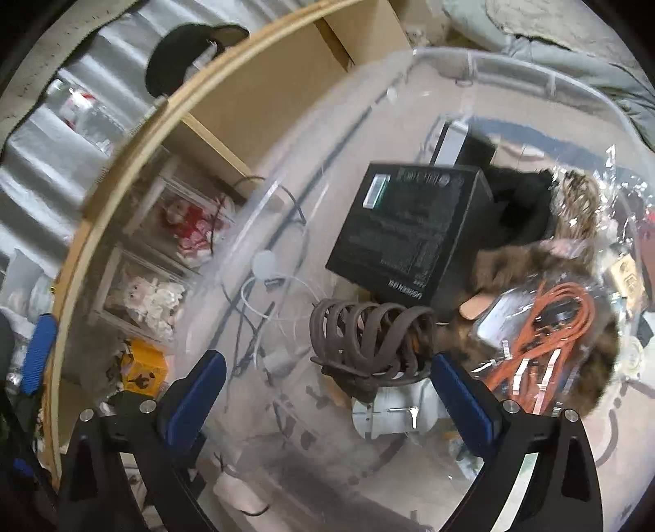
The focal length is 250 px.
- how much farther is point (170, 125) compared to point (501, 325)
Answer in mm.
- 94 millimeters.
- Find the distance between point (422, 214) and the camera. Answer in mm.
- 151 millimeters.
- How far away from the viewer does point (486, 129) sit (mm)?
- 315 millimeters.
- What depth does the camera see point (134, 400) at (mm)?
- 60 millimeters.
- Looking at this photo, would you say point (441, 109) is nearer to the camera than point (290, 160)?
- Yes.
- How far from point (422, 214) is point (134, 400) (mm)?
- 176 millimeters.
